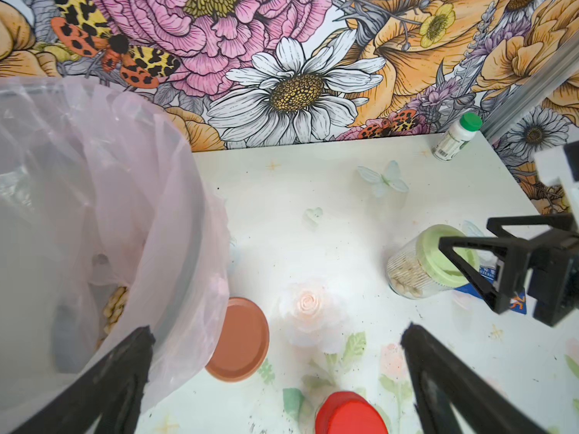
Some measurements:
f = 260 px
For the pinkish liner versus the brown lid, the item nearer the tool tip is the brown lid.
